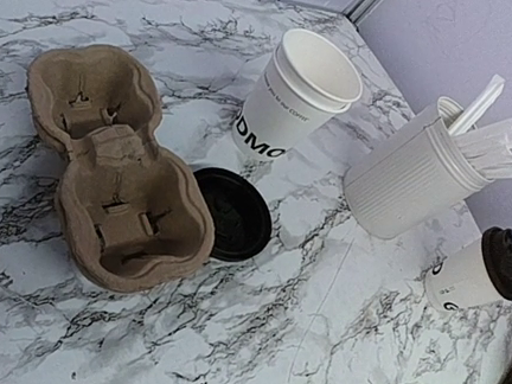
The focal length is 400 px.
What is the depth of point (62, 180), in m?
0.25
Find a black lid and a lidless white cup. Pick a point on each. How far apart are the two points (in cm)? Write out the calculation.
Black lid: at (236, 205), depth ≈ 37.8 cm
Lidless white cup: at (309, 82), depth ≈ 31.0 cm
Gap across the image ≈ 11.6 cm
Depth gap = 37.8 - 31.0 = 6.8 cm
Distance = sqrt(gap across the image^2 + depth gap^2) = sqrt(11.6^2 + 6.8^2) = 13.4 cm
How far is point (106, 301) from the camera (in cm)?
28.7
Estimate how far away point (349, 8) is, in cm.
75.6
